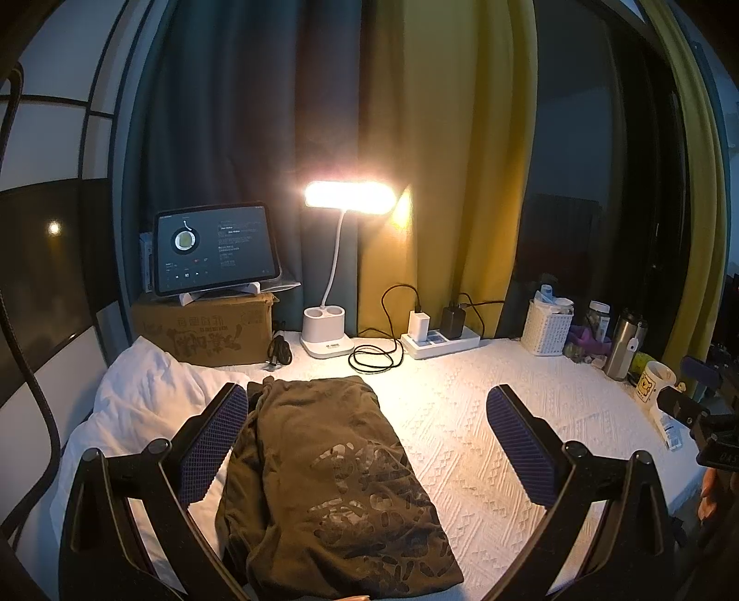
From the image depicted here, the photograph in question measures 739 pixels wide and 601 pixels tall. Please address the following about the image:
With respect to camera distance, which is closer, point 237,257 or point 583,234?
point 237,257

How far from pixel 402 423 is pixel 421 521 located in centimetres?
18.6

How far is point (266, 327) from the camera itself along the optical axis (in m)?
0.489

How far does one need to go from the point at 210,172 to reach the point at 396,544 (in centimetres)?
69.1

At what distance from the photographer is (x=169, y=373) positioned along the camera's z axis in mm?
332

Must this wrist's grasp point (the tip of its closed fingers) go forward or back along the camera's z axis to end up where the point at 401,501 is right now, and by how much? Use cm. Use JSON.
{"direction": "forward", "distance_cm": 12.3}

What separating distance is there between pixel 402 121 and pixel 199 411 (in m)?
0.570

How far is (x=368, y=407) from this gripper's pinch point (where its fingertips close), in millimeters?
287

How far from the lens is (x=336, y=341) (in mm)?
606

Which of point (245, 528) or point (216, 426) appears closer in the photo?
point (216, 426)

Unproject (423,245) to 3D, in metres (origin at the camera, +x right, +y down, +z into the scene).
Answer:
(0.114, -0.121, 0.565)

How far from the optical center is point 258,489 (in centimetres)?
24.6

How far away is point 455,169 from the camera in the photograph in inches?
20.04

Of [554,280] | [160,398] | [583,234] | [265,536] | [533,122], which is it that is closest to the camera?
[265,536]

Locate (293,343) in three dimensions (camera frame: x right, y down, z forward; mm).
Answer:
(-162, 85, 597)

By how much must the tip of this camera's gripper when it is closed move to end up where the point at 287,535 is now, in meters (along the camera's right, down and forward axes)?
(-0.076, 0.183, 0.061)

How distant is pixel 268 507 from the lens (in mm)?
223

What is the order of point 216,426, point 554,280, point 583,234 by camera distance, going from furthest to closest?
point 583,234, point 554,280, point 216,426

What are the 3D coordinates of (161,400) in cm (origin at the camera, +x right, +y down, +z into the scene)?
(-28.5, 13.2, 29.7)

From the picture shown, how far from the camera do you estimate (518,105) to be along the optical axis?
1.341 ft

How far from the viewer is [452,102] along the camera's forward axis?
43.2 centimetres

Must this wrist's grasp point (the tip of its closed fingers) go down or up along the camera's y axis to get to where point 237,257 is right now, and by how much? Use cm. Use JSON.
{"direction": "up", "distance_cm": 12.2}

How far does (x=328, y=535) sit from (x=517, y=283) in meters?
0.643

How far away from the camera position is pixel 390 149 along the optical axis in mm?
454

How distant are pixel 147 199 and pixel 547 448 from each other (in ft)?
2.330

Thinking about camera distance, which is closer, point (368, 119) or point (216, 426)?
point (216, 426)

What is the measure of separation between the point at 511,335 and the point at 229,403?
74.1 centimetres
